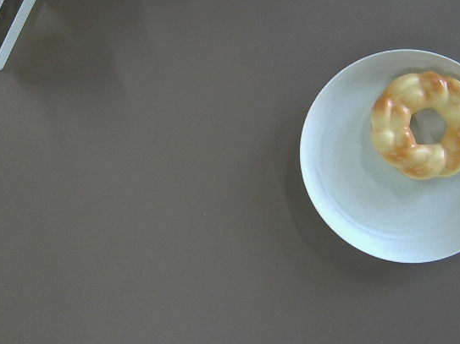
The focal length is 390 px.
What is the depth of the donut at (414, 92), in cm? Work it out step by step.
Physical span ≈ 9.8 cm
Edge pixels: (398, 168), (459, 81)
Span in the image = sqrt((459 - 398)^2 + (168 - 81)^2) = 106 px
Distance from the camera = focal length * physical span / span in the image = 390 * 9.8 / 106 = 36.1 cm
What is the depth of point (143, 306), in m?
0.392
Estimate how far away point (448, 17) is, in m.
0.401
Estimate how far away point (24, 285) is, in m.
0.402
